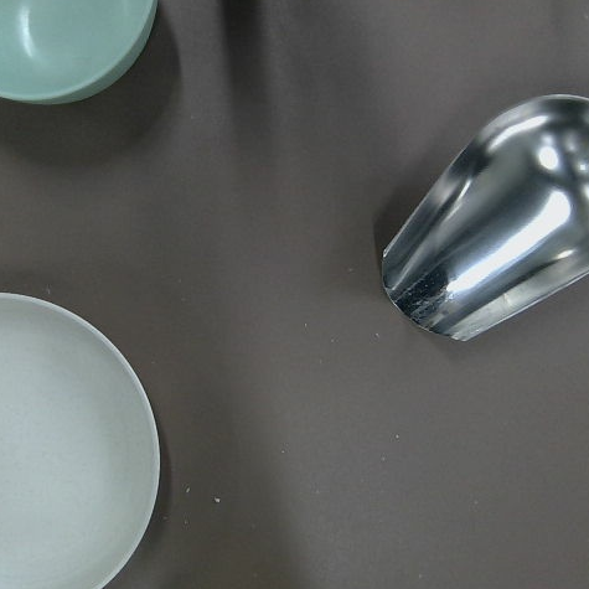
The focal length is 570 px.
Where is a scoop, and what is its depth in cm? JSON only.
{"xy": [541, 200], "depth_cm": 31.9}
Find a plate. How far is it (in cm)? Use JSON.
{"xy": [6, 445], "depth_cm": 36.5}
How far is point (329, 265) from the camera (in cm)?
35.2
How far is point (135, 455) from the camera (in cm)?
35.4
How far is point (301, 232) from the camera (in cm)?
35.3
